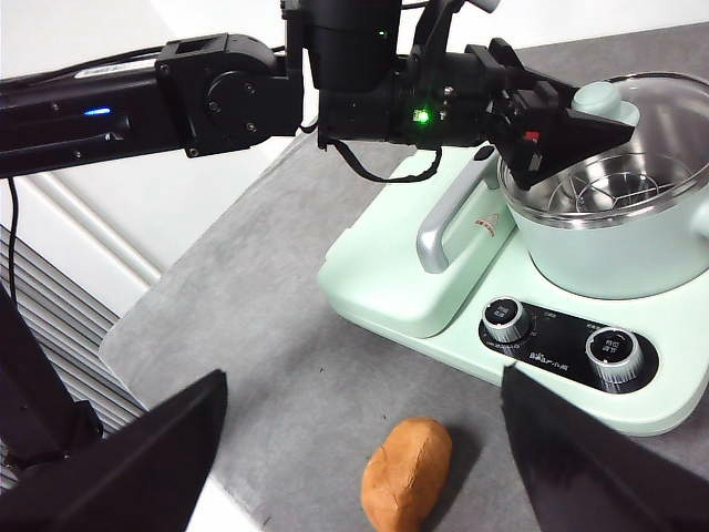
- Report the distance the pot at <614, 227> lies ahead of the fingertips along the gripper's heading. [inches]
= 8.3
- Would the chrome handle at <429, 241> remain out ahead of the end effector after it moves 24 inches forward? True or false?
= false
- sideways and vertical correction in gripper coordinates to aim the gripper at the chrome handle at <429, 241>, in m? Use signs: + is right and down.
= (+0.057, +0.064)
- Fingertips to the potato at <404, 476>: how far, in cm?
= 28.5
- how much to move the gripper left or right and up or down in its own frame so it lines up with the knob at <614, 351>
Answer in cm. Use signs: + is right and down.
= (+16.7, +10.3)
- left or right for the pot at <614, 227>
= right
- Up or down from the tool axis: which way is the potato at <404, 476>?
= down
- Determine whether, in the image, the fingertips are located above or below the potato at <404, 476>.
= above
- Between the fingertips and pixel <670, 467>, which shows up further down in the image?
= pixel <670, 467>
